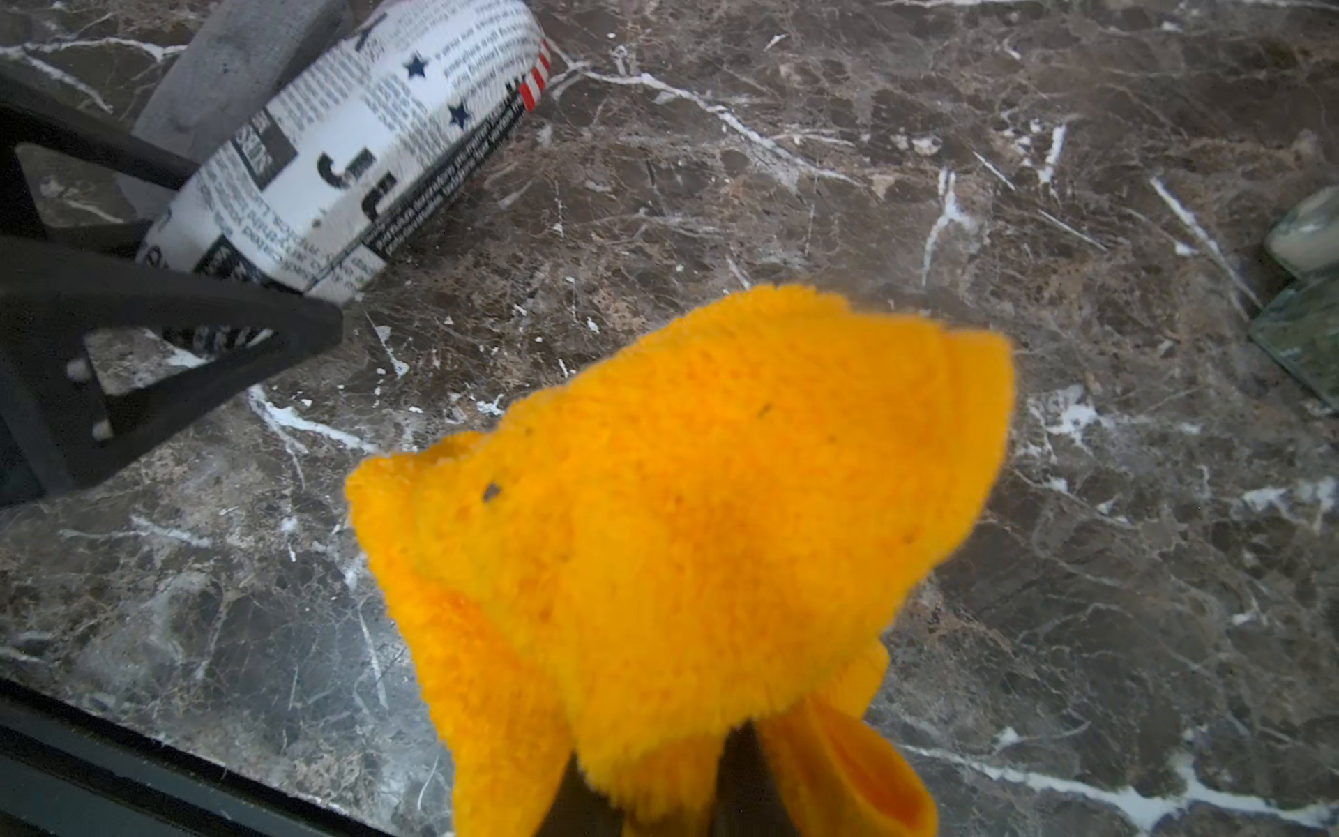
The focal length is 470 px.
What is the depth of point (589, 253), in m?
0.264
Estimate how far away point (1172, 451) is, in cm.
23.3
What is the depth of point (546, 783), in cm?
9.0
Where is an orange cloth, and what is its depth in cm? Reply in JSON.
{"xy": [689, 522], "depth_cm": 6.4}
